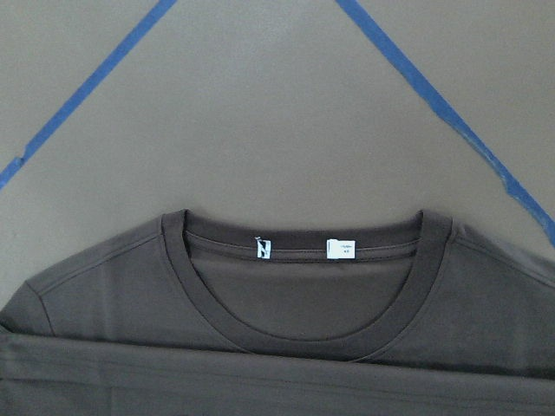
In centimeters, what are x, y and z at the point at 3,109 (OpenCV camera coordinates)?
(-22.6, -8.0, 32.7)

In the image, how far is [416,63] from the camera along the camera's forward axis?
0.857ft

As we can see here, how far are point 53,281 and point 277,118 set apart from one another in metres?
0.224

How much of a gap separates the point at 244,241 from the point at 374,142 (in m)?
0.114

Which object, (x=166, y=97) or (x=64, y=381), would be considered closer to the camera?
(x=166, y=97)

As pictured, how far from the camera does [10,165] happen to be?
32.9 cm

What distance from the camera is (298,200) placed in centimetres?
28.2

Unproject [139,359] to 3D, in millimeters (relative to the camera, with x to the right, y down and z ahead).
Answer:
(-108, 118, 311)

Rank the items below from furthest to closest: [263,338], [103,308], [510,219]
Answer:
1. [103,308]
2. [263,338]
3. [510,219]

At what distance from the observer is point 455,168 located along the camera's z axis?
0.260 metres

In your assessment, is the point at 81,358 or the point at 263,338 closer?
the point at 263,338

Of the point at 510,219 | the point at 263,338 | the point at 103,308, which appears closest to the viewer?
the point at 510,219

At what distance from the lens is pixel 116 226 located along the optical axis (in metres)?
0.311

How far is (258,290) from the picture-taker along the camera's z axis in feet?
0.955

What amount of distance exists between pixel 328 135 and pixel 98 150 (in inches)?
7.00

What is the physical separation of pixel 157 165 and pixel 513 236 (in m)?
0.251

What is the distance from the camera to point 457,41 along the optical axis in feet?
0.838

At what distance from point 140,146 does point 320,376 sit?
0.705 feet

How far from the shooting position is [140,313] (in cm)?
31.0

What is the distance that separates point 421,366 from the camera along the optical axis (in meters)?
0.271

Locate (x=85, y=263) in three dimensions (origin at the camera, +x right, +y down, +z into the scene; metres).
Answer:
(-0.153, 0.045, 0.318)

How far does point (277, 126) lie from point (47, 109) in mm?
189
